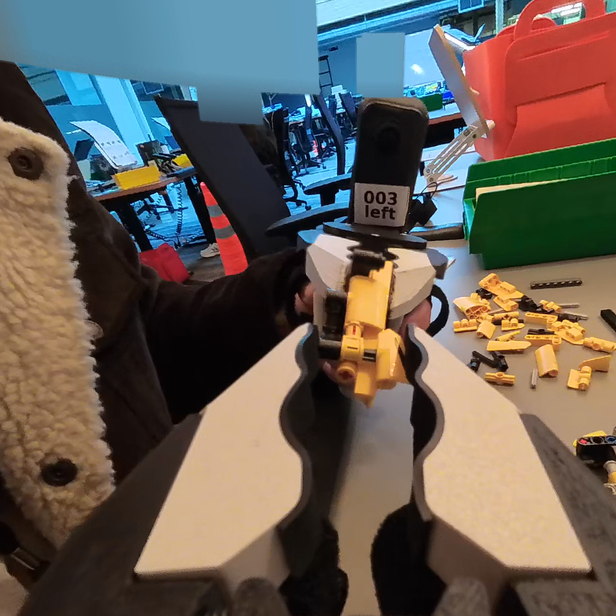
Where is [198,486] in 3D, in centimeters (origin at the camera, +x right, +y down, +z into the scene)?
(-2.0, 3.4, 7.6)

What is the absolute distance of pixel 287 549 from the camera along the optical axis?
66 millimetres

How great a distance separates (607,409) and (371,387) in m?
0.237

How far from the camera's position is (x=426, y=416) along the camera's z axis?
96 millimetres

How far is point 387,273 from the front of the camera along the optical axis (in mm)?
168

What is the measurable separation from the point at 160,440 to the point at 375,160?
0.249 meters

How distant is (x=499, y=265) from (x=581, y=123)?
0.621 metres

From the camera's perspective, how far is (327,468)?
0.279 m

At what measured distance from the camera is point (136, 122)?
5800mm

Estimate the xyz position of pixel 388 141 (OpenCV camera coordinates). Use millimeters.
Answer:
(56, -106, 281)

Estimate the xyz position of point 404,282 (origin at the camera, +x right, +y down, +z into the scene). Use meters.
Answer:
(0.045, -0.011, 0.184)

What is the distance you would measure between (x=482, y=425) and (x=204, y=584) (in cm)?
6.2

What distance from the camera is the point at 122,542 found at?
0.067 metres

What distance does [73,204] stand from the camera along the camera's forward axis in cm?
30.1

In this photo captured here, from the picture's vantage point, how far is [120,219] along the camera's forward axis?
3736 millimetres

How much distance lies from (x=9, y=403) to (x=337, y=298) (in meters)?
0.153

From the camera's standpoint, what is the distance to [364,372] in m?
0.142
